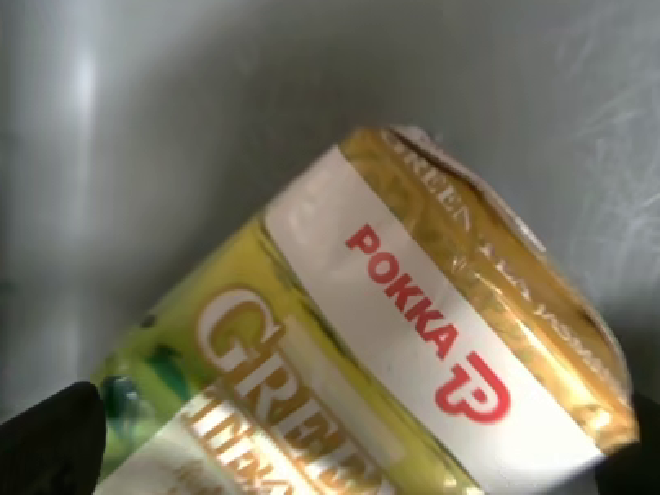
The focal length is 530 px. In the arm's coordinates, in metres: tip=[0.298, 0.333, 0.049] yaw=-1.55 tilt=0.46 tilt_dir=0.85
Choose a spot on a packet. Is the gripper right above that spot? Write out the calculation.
Packet: pixel (373, 371)
Where the gripper would land: (335, 414)
Offset right in the picture ≈ 0.011 m
Offset up in the picture ≈ 0.016 m
Picture right, in the arm's axes = (cos(yaw), sin(yaw)) = (cos(-1.55), sin(-1.55)) = (0.021, -1.000)
Picture up, in the arm's axes = (-sin(yaw), cos(yaw)) = (1.000, 0.021)
Move = offset right × picture right + offset up × picture up = 0.011 × (0.021, -1.000) + 0.016 × (1.000, 0.021) = (0.016, -0.011) m
Target = tip + move = (0.298, 0.333) + (0.016, -0.011) = (0.314, 0.322) m
Length of the move = √(0.016² + (-0.011)²) = 0.019 m
Lined up (within 0.02 m)? 0.019 < 0.02, so yes
